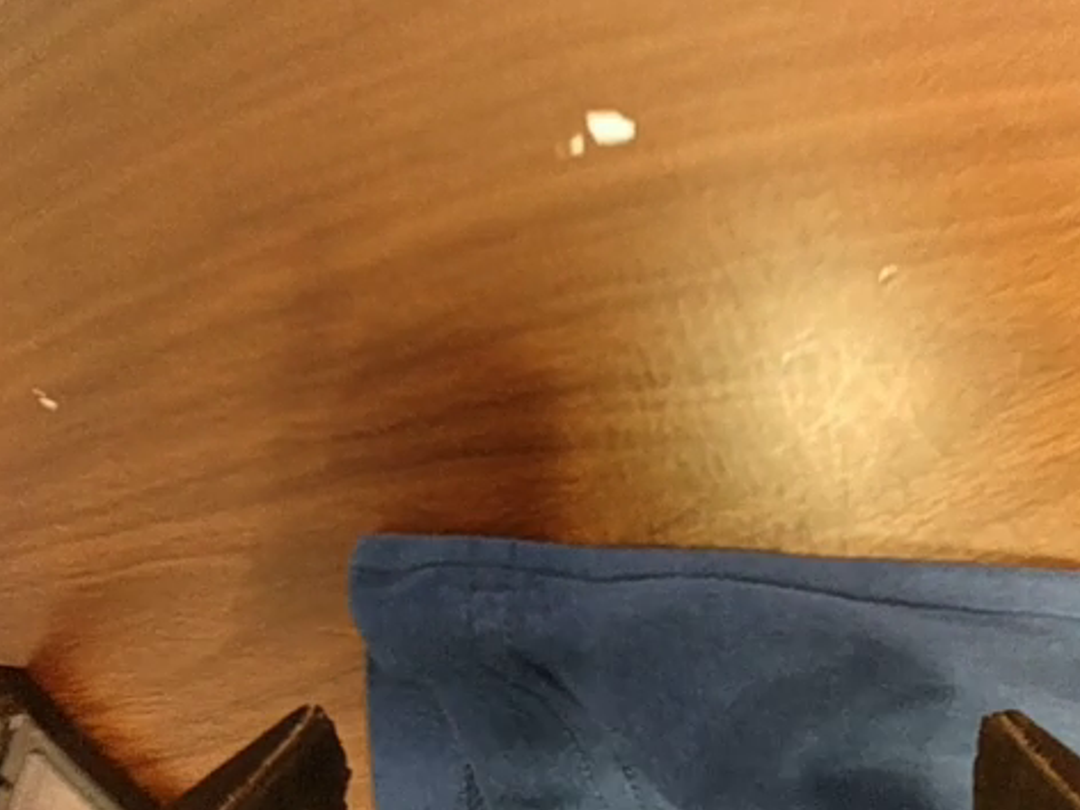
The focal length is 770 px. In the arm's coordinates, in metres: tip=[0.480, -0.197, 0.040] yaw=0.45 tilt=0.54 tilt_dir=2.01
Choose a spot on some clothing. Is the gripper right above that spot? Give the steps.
Clothing: at (602, 719)
Spot straight below the gripper: (658, 712)
Error right in the picture ≈ -0.009 m
Error up in the picture ≈ -0.002 m
Picture right, in the arm's axes = (cos(yaw), sin(yaw)) = (cos(0.45), sin(0.45)) = (0.900, 0.435)
Picture up, in the arm's axes = (-sin(yaw), cos(yaw)) = (-0.435, 0.900)
Move = error right × picture right + error up × picture up = -0.009 × (0.900, 0.435) + (-0.002) × (-0.435, 0.900) = (-0.007, -0.006) m
Target = tip + move = (0.480, -0.197) + (-0.007, -0.006) = (0.473, -0.203) m
Distance to move = √((-0.007)² + (-0.006)²) = 0.009 m
Lined up (within 0.02 m)? 0.009 < 0.02, so yes
